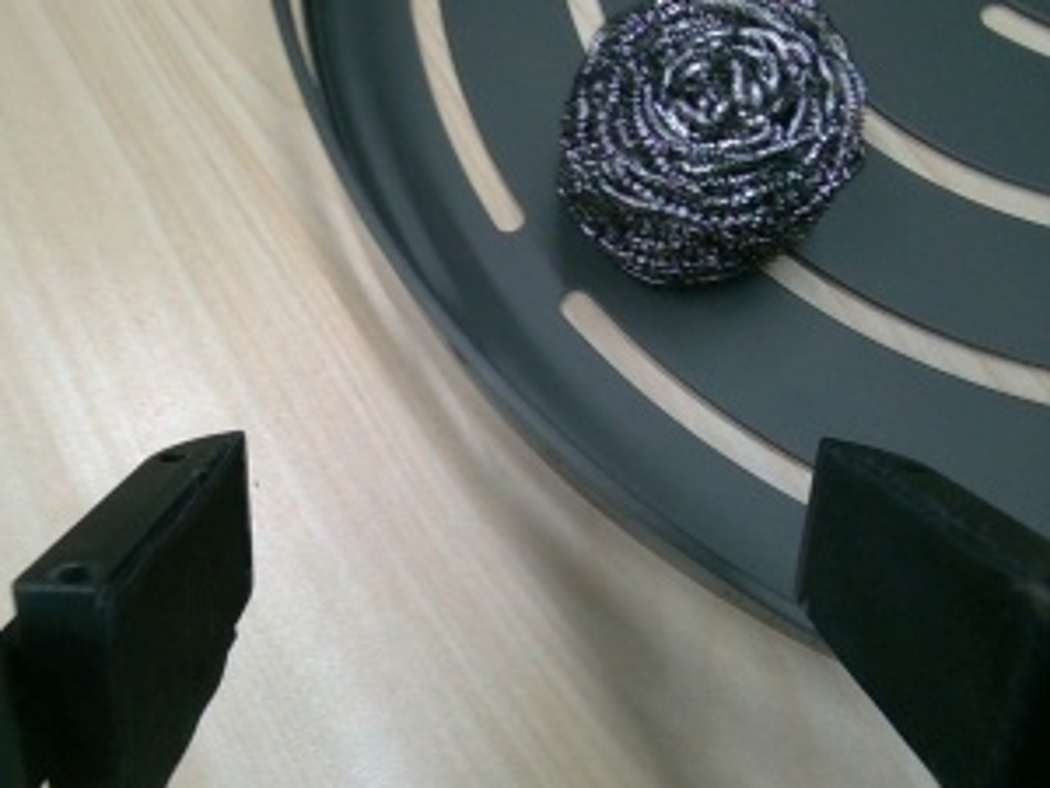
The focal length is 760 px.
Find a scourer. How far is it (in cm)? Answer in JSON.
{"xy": [715, 134], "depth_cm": 14.0}
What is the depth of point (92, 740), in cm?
6.7
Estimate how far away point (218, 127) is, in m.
0.203
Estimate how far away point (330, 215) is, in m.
0.194
